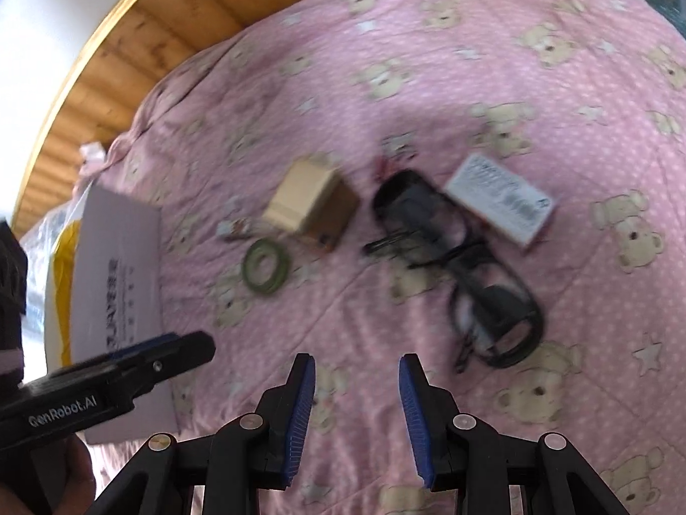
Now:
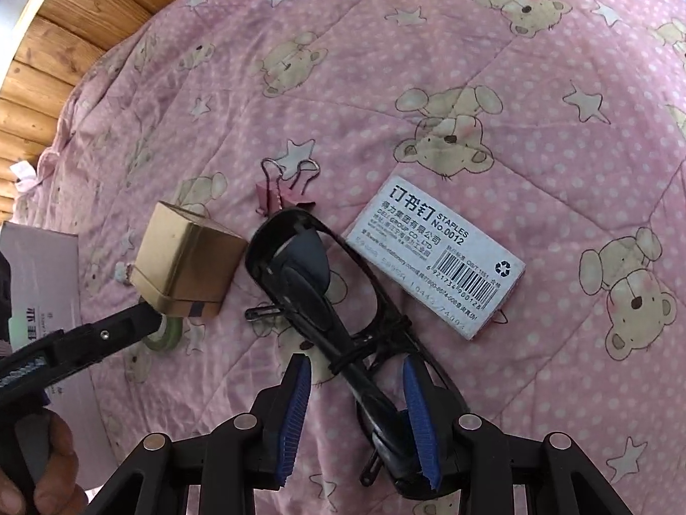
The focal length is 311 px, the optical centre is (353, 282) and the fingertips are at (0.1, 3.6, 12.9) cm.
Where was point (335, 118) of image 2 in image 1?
[425, 119]
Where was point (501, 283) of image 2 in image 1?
[542, 211]
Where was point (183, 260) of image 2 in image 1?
[322, 201]
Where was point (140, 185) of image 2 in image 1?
[245, 161]
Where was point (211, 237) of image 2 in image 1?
[344, 187]
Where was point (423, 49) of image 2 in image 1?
[482, 76]
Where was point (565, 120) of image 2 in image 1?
[576, 123]
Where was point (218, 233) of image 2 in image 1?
[345, 187]
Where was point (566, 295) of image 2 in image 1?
[584, 228]
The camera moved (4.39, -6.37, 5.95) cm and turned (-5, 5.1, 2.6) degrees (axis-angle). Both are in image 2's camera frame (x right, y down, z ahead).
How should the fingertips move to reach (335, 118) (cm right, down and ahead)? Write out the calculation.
Match in image 1: (425, 119)
Lens distortion: too large to triangulate
Depth by eye ≈ 16.0 cm
Right of the camera ≈ -1.1 cm
Down from the camera ≈ -9.4 cm
From the fingertips = (right, down, depth) - fingertips = (-1.1, -9.4, 16.0) - (0.1, 3.6, 12.9) = (-1.2, -13.0, 3.1) cm
Between the fingers? no
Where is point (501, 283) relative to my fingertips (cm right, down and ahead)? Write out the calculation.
Match in image 1: (542, 211)
Lens distortion: too large to triangulate
Depth by eye ≈ 10.9 cm
Right of the camera ≈ 5.6 cm
Down from the camera ≈ 0.0 cm
From the fingertips = (right, down, depth) - fingertips = (5.6, 0.0, 10.9) - (0.1, 3.6, 12.9) = (5.5, -3.6, -2.0) cm
Between the fingers? no
